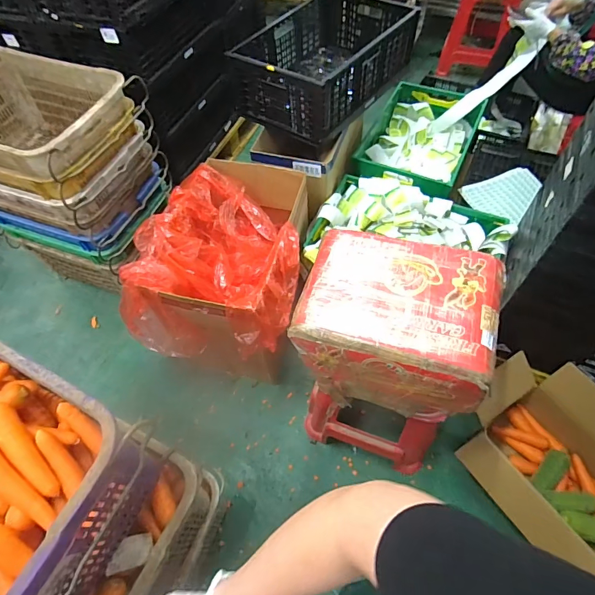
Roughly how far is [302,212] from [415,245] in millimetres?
509

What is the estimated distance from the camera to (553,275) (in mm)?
909

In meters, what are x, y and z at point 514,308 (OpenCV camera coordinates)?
(0.573, 0.028, 1.038)

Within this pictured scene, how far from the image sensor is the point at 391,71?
4.499 feet

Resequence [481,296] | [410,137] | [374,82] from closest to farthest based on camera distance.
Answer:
1. [481,296]
2. [374,82]
3. [410,137]

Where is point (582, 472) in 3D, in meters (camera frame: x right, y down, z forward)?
(0.809, 0.498, 1.124)

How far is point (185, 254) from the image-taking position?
1126 millimetres

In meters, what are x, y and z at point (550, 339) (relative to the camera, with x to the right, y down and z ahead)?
(0.679, 0.112, 1.059)

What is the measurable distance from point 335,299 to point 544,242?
1.671 ft

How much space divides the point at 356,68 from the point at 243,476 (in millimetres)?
1316

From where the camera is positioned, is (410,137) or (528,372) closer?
(528,372)

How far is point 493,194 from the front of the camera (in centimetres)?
146.3

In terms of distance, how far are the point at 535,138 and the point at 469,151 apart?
32.1 cm

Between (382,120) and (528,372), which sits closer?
(528,372)

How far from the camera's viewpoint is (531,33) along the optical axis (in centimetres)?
143.3

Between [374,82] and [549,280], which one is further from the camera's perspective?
[374,82]

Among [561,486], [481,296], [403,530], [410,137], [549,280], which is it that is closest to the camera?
[403,530]

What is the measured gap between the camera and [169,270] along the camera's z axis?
1062mm

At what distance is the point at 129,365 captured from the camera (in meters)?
1.489

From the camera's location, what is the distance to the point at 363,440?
1.117m

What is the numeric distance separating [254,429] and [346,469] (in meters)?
0.325

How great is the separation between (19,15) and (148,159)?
2.203 feet

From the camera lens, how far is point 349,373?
871 mm
